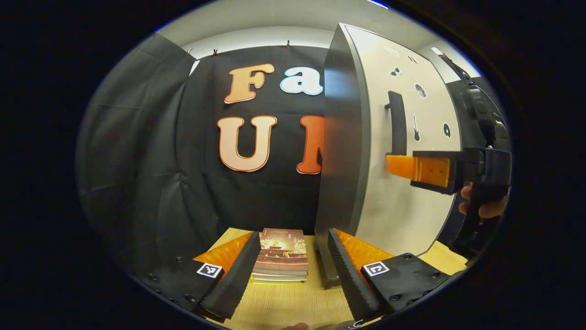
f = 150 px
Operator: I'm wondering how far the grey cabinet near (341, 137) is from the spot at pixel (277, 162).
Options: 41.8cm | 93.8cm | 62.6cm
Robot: 41.8cm
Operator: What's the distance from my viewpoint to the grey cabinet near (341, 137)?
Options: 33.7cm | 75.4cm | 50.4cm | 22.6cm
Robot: 33.7cm
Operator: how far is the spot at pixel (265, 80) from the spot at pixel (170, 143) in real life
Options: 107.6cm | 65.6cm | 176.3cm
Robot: 65.6cm
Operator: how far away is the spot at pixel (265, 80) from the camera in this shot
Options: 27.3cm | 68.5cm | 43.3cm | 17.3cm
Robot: 68.5cm
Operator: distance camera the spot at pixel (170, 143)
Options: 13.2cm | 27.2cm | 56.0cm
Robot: 56.0cm
